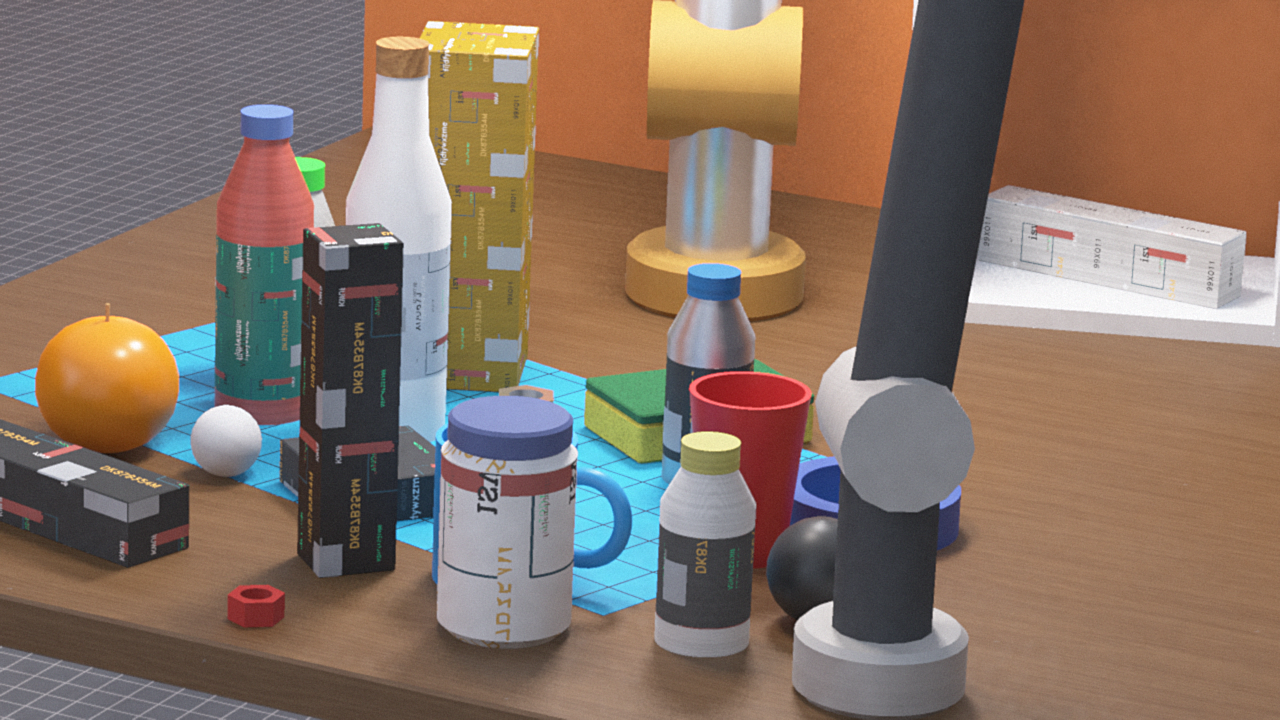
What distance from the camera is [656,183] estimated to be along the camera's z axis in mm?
3186

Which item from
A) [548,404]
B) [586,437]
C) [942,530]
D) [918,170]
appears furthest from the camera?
[586,437]

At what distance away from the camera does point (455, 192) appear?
2683 mm

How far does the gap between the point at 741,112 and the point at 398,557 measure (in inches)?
20.45

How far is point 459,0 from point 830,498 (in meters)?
0.818

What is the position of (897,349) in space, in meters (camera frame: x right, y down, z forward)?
(0.125, -0.005, 2.205)

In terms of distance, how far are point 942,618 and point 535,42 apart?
56.9 cm

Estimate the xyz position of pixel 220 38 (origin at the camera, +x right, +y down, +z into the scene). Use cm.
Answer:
(-57.8, -44.3, 626.9)

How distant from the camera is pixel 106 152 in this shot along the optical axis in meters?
5.674

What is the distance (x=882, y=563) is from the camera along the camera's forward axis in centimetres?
223.6

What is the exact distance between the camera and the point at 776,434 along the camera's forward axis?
2.416 metres

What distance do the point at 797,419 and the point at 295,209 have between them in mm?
360

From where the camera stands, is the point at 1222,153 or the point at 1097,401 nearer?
the point at 1097,401

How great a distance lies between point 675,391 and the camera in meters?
2.553

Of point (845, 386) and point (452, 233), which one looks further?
point (452, 233)

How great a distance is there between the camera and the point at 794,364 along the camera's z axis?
9.176 feet

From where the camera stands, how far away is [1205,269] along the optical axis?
2.894 m
